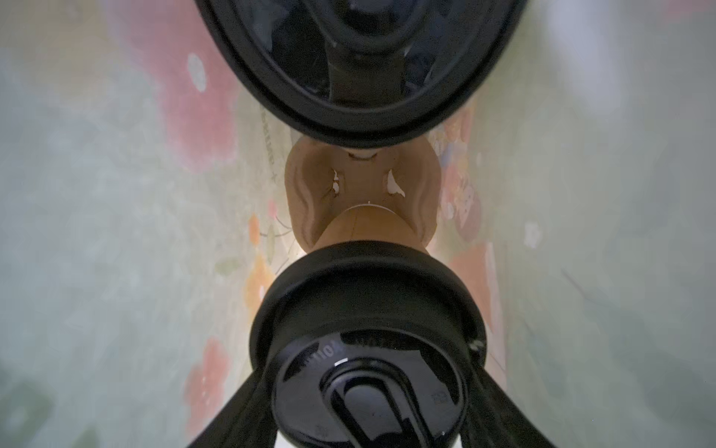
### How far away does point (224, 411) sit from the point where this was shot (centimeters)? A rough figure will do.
6

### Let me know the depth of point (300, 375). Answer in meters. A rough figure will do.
0.07

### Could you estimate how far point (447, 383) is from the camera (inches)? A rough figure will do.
3

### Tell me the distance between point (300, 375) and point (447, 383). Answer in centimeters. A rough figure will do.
4

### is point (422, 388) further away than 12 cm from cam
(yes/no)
no

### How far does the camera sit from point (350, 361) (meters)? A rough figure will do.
0.07

